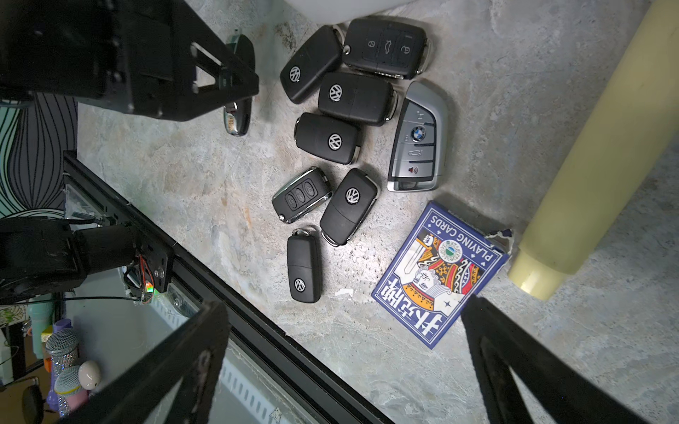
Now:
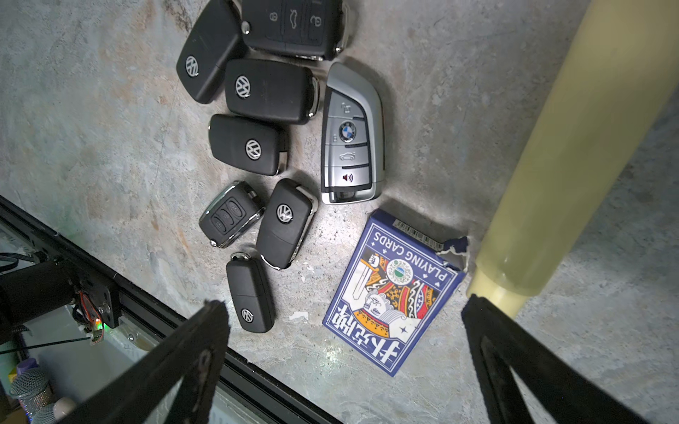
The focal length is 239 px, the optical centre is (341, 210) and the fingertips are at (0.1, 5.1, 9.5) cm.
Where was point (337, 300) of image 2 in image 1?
[389, 273]
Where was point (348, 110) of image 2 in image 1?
[421, 117]
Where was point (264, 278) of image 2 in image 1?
[319, 254]
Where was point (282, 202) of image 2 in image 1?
[352, 186]
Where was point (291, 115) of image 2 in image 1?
[372, 117]
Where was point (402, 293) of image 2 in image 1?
[450, 270]
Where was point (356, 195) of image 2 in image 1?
[418, 185]
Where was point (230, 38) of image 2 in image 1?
[331, 56]
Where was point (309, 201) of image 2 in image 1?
[375, 187]
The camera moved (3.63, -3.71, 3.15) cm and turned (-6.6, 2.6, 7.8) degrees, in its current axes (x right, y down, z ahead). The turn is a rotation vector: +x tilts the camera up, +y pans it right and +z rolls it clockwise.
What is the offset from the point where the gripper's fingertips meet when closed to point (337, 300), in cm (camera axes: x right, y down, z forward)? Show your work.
Match in image 1: (389, 273)
Lens distortion: small
Without the rotation = (389, 273) rotated by (6.6, -2.6, -7.8) degrees = (383, 238)
Shift in y = 238 - 300 = -62 px
Pixels from centre = 238 - 210 = 28 px
Depth = (focal length × move down - pixels from centre × move ahead) / shift = (239 × (-3.71) - 28 × 3.15) / (-62) = (-886.69 - 88.2) / (-62) = -974.89 / (-62) = 15.7 cm
Right of the camera ≈ -0.3 cm
Down from the camera ≈ 5.5 cm
From the fingertips = (right, down, depth) - fingertips = (-0.3, 5.5, 15.7) - (0.1, 5.1, 9.5) = (-0.4, 0.4, 6.2) cm
Would the fingertips close on that exact spot? no
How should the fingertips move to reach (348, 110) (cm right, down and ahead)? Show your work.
Match in image 1: (421, 117)
Lens distortion: small
Without the rotation = (421, 117) rotated by (6.6, -2.6, -7.8) degrees = (397, 75)
Shift in x = 397 - 348 = 49 px
Pixels from centre = 397 - 341 = 56 px
Depth = (focal length × move right - pixels from centre × move ahead) / shift = (239 × 3.63 - 56 × 3.15) / 49 = (867.57 - 176.4) / 49 = 691.17 / 49 = 14.1 cm
Right of the camera ≈ 0.4 cm
Down from the camera ≈ -5.5 cm
From the fingertips = (right, down, depth) - fingertips = (0.4, -5.5, 14.1) - (0.1, 5.1, 9.5) = (0.3, -10.6, 4.6) cm
Would the fingertips close on that exact spot? no
